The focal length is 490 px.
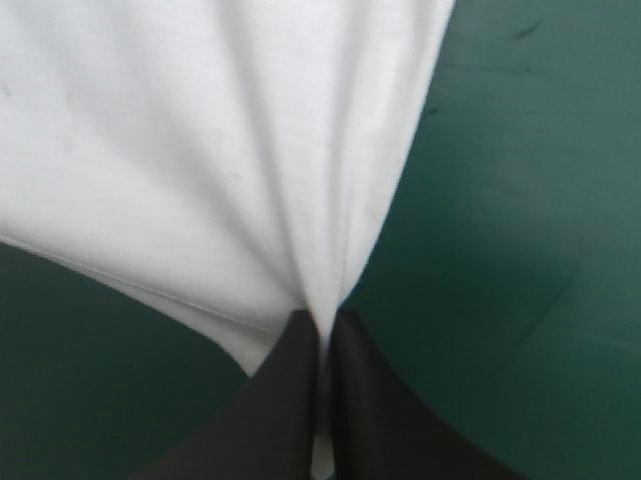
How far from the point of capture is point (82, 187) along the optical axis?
0.150m

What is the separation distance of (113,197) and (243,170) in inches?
1.65

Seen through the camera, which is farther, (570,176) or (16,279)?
(16,279)

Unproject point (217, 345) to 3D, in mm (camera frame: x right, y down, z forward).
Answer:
(-33, 41, 159)

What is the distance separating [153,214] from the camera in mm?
148

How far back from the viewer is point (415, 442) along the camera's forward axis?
2.68 inches

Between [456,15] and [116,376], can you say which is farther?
[116,376]

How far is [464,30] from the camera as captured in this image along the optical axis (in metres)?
0.129

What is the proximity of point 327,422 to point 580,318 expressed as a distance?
0.075 m

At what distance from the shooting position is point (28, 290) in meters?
0.168

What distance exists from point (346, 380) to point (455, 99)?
0.081 metres

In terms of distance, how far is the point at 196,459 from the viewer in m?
0.062

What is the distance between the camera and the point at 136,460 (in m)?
0.173

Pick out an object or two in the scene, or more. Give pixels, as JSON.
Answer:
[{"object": "T-shirt", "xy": [199, 150]}]

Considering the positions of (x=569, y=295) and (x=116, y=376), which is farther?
(x=116, y=376)

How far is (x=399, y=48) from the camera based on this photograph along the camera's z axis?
13.0cm

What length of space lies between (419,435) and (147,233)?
0.105 meters

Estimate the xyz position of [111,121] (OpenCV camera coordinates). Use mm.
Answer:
(-62, -28, 148)
